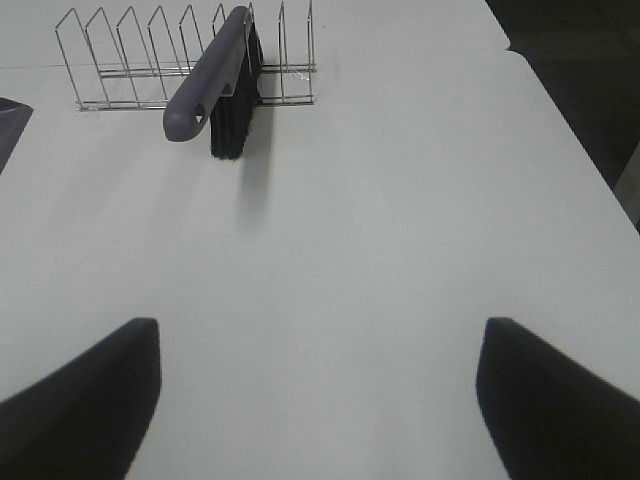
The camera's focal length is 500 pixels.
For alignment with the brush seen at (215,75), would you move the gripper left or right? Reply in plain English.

The side of the gripper that the brush seen at (215,75) is on is the left.

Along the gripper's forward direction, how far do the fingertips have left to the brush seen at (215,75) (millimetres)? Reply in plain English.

The remaining forward travel before the fingers are even with the brush seen at (215,75) is 357mm.

